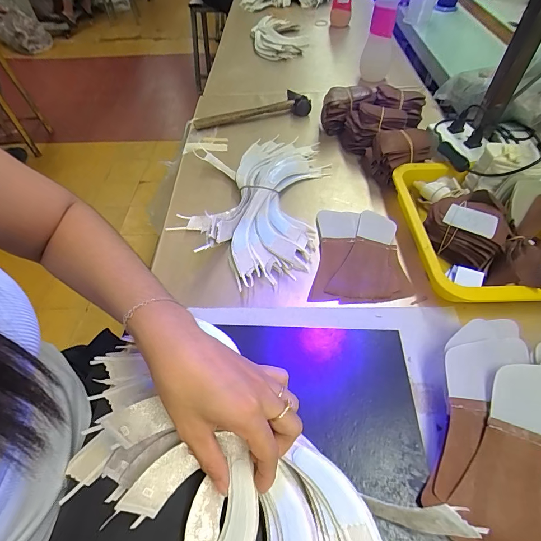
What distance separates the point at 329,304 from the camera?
0.41 m

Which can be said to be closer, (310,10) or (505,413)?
(505,413)

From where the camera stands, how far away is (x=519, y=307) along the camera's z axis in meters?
0.40

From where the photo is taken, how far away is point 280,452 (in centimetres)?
25.4

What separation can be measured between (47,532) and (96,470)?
0.215ft

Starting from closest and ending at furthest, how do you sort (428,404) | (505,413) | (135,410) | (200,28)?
1. (135,410)
2. (505,413)
3. (428,404)
4. (200,28)

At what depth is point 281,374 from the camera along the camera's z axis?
279 mm

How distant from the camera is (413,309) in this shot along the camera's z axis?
402 mm

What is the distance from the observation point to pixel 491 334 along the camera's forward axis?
12.94 inches

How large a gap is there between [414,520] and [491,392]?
0.434 ft

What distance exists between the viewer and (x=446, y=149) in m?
0.53

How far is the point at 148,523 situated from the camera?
262 mm

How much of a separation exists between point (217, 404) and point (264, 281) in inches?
9.02

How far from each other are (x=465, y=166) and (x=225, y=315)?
42.2 centimetres

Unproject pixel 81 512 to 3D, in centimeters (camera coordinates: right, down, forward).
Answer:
(-15.3, 19.6, 26.8)

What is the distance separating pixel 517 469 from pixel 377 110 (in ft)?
1.77

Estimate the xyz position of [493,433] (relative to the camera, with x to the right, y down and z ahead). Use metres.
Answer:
(0.191, 0.140, 0.284)

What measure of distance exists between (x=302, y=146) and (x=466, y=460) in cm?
52.0

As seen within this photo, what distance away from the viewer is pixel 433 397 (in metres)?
0.34

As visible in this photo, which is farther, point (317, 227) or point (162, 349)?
point (317, 227)

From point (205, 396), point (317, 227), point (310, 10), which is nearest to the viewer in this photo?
point (205, 396)

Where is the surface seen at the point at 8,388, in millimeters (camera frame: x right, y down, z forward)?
(-145, 66, 183)

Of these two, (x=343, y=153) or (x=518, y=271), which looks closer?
(x=518, y=271)
